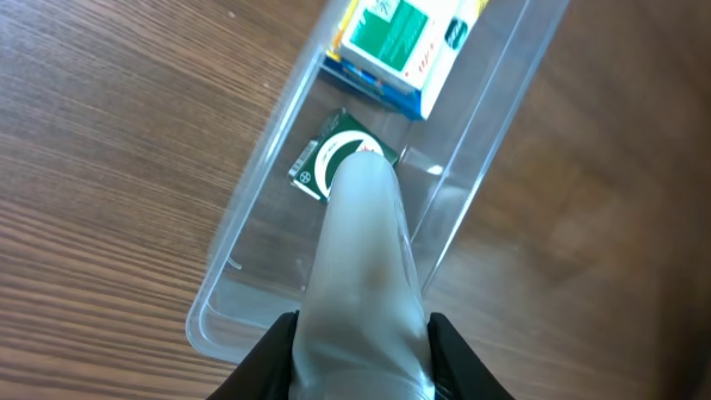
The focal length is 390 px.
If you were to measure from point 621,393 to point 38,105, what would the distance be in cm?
74.0

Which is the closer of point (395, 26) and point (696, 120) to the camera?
point (395, 26)

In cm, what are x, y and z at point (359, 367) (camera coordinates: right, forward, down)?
(0.1, 7.4, 3.2)

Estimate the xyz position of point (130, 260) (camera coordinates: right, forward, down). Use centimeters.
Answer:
(-15.9, 27.7, 4.3)

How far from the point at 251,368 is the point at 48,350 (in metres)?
0.290

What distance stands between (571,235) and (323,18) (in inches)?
14.22

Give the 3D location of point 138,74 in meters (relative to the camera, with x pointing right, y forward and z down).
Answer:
(-0.143, 0.257, -0.083)

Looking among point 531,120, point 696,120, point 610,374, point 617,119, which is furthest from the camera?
point 610,374

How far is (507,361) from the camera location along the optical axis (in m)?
0.443

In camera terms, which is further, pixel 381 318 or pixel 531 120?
pixel 531 120

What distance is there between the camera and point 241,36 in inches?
10.84

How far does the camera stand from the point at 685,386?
61.6 cm

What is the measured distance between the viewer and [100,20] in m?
0.244

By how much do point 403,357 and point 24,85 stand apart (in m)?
0.284

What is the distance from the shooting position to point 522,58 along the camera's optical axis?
0.260m

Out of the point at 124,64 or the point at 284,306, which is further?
the point at 284,306

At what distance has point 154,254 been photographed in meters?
0.282

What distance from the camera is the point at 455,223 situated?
0.259m

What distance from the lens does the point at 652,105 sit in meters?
0.452

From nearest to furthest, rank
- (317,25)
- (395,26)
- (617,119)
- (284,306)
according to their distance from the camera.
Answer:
(395,26), (317,25), (284,306), (617,119)

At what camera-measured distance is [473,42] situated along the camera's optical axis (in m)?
0.324

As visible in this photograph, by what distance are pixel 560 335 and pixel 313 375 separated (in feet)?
1.615

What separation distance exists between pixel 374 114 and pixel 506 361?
1.071ft
